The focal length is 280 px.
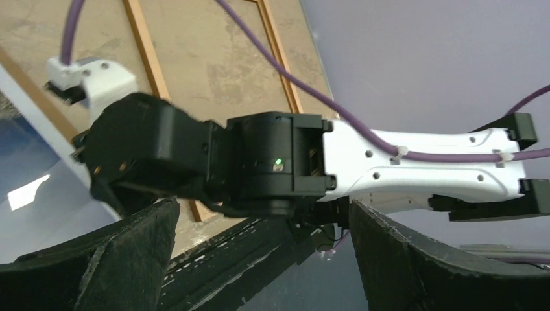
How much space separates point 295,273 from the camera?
571mm

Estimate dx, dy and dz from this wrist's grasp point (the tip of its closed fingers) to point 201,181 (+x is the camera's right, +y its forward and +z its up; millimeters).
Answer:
(-48, 50, 7)

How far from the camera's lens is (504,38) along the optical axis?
58.2 cm

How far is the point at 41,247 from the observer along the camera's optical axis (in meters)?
0.31

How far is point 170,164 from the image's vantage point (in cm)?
17.1

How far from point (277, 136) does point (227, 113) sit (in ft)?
1.14

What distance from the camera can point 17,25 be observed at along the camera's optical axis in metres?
0.34

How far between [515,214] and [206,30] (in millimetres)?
545

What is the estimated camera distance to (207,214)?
0.44 meters

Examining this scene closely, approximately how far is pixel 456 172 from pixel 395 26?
61.0cm

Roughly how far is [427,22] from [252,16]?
420mm

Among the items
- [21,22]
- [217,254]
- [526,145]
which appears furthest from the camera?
[217,254]

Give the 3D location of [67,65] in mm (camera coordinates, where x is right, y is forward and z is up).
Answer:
(-172, 223, 75)

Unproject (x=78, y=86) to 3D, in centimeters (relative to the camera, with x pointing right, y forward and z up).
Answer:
(-16.8, 23.0, 6.0)

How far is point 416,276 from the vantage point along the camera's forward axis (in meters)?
0.08

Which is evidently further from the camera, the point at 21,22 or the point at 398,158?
the point at 21,22

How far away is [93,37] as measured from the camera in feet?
1.29

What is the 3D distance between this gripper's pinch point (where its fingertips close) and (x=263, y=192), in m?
0.05

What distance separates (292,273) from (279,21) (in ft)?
1.98

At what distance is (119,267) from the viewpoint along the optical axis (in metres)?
0.09

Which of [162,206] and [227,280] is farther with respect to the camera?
[227,280]

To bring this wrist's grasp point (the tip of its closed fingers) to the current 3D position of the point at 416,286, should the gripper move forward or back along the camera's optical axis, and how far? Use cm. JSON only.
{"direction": "back", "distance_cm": 7.2}

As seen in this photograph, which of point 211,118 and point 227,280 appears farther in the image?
point 211,118

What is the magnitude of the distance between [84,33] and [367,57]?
2.171 feet

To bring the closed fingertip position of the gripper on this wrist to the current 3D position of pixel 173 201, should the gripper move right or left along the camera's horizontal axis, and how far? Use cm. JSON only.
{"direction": "left", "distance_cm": 4.4}

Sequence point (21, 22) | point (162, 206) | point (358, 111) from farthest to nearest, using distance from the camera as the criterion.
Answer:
point (358, 111)
point (21, 22)
point (162, 206)

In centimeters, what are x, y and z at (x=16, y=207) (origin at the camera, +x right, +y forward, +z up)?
(-28.7, 30.1, -5.3)
